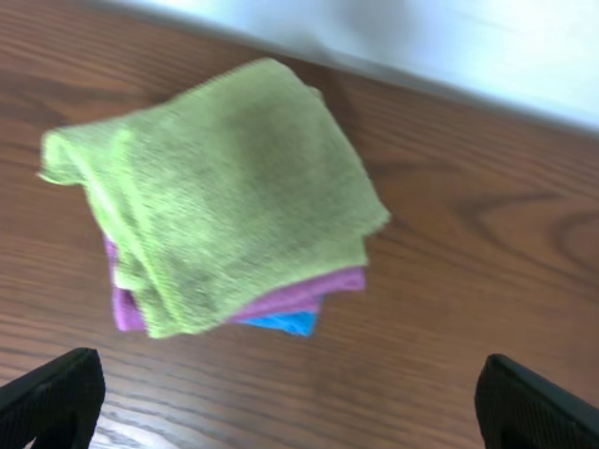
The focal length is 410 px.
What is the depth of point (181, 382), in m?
0.33
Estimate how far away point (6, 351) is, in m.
0.32
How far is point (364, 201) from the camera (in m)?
0.24
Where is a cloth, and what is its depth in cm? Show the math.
Location: (235, 203)
Edge pixels: (112, 237), (346, 140)
Size in the image = sqrt((346 - 112)**2 + (237 - 140)**2) = 253 px
True size ~ 14.7 cm
Distance from the camera = focal length * true size / size in the image = 410 * 14.7 / 253 = 23.8 cm
